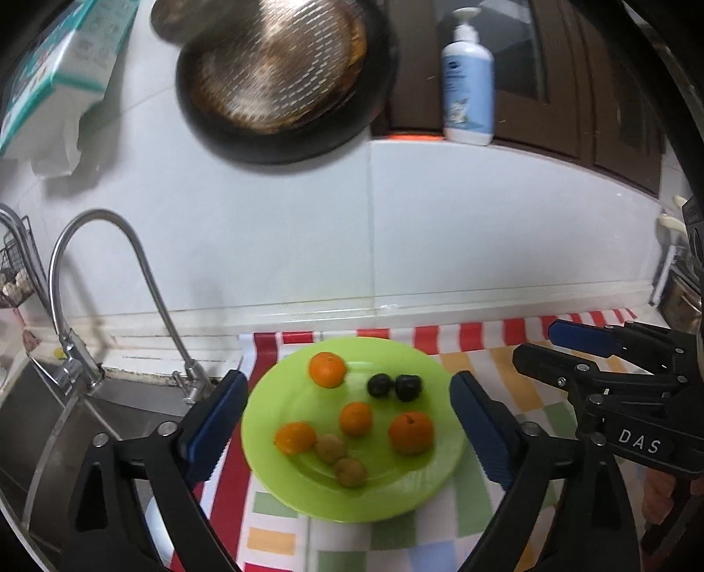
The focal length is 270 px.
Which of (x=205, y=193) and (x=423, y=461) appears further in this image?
(x=205, y=193)

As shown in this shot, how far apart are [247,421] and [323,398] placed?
8.4cm

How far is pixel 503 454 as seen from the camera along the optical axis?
2.41 inches

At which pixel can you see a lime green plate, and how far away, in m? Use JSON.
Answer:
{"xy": [379, 497], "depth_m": 0.170}

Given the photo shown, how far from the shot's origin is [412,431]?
20.0 centimetres

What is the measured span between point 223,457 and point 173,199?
0.954 feet

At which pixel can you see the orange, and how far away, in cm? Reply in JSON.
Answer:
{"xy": [327, 368], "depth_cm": 27.3}

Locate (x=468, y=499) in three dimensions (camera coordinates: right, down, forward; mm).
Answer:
(101, 170, 165)

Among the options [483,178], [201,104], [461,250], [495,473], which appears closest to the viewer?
[495,473]

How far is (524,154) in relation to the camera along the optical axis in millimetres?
237

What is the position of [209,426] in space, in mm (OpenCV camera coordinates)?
(-46, 42, 73)

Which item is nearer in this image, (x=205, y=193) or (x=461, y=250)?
(x=205, y=193)

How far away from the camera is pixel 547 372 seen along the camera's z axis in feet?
0.34

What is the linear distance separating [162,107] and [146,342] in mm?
352

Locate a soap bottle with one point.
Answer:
(467, 79)

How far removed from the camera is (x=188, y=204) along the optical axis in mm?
261

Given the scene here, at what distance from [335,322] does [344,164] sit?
0.612ft

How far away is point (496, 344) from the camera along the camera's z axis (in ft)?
1.07

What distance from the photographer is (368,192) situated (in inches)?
10.51

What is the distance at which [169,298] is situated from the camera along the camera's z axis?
1.078ft
